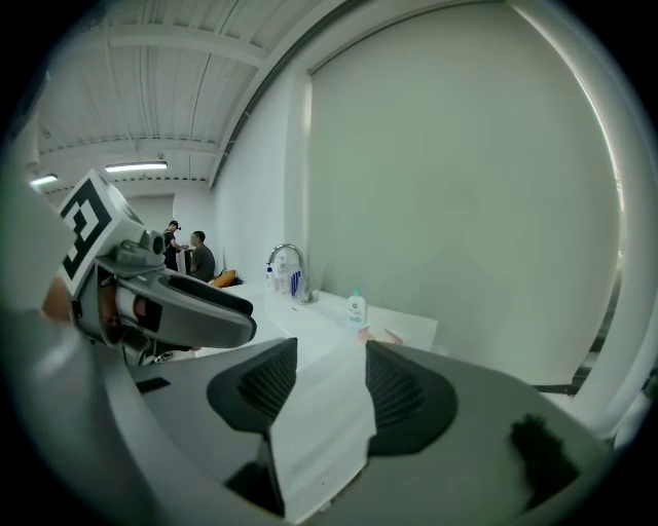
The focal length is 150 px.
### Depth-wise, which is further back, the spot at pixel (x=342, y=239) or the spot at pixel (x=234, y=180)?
The spot at pixel (x=234, y=180)

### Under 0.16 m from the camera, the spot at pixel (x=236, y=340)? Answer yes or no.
Yes

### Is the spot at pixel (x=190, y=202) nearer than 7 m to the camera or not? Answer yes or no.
Yes

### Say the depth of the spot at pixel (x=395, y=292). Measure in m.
Around 0.630 m

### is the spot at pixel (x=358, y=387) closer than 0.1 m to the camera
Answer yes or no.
No

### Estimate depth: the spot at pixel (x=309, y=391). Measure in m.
Around 0.225 m

